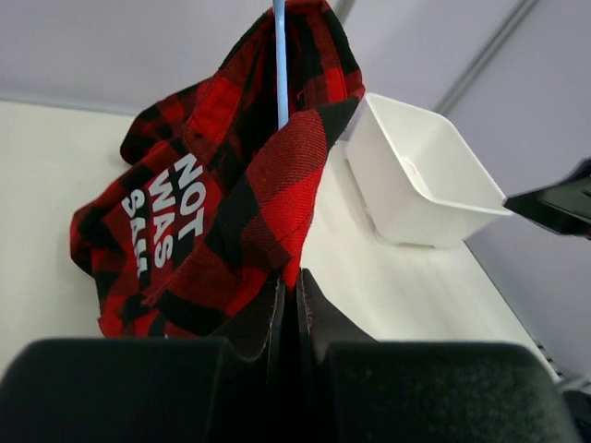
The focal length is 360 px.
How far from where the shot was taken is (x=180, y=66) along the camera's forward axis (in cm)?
69.4

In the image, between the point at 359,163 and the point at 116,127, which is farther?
the point at 359,163

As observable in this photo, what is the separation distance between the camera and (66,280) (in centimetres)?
47.0

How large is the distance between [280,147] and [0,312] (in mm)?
468

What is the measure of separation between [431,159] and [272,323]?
971mm

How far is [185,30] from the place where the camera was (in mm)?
643

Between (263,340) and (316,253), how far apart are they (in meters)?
0.611

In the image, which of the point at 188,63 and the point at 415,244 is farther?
the point at 415,244

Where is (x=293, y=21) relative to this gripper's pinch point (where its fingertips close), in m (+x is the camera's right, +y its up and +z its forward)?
(0.000, 0.132, 0.048)

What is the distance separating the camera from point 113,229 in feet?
1.301

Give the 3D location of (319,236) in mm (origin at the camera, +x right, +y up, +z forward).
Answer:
(46, -23, 714)

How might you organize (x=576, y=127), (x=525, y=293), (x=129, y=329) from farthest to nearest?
(x=525, y=293) > (x=576, y=127) > (x=129, y=329)

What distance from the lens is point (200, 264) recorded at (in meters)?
0.154

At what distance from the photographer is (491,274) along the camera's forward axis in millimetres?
919

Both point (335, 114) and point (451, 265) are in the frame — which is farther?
point (451, 265)

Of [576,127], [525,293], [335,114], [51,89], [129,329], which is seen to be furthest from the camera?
[525,293]

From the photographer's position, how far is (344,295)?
64.3 centimetres

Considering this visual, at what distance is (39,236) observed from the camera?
0.491 meters

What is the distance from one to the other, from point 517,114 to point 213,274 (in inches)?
38.06

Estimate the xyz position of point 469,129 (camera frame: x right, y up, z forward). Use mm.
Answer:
(474, 262, 982)

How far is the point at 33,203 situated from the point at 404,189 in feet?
1.994

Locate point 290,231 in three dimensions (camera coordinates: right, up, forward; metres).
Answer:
(-0.002, -0.002, 0.127)

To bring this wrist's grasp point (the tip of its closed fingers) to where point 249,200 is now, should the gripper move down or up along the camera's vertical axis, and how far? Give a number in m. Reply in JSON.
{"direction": "up", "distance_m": 0.028}

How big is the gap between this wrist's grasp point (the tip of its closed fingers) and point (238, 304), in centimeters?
2.7

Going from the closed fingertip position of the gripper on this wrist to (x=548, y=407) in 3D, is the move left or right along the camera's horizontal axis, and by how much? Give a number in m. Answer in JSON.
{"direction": "right", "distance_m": 0.023}

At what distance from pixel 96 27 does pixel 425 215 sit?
0.662 m

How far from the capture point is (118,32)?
0.609m
